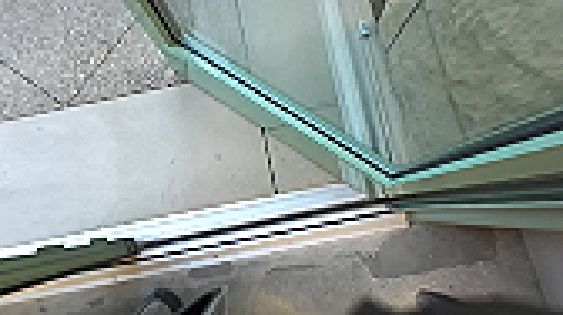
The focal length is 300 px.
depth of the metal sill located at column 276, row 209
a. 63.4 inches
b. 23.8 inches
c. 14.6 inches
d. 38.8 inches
d
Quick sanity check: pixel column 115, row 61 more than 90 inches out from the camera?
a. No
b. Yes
a
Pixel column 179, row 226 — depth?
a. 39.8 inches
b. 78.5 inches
a
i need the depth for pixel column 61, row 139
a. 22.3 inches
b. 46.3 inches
b
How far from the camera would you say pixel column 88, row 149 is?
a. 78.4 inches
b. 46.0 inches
b
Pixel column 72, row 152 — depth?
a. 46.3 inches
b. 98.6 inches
a
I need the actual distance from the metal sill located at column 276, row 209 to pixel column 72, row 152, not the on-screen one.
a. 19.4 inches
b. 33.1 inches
b
